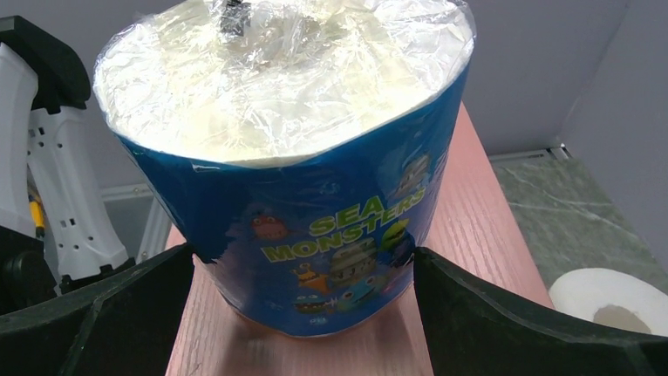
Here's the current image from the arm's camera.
Q1. Answer false or true: the blue-wrapped paper towel roll at pixel column 278, row 100 is to the right of the plain white roll at pixel column 602, row 296.
A1. False

Q2. Calling sorted(objects, key=lambda o: o.y) on pixel coordinates with y pointing down, which is last, the plain white roll at pixel column 602, row 296 or the blue-wrapped paper towel roll at pixel column 278, row 100?
A2. The plain white roll

Q3. Switching this landscape shot to portrait by rotating it 90 degrees to the right, is the blue-wrapped paper towel roll at pixel column 278, row 100 below or above the plain white roll at pixel column 602, row 296?
A3. Above

Q4. Which would a tape measure from the camera show a bigger reading for, the blue-wrapped paper towel roll at pixel column 278, row 100 or the plain white roll at pixel column 602, row 296?
A4. The plain white roll

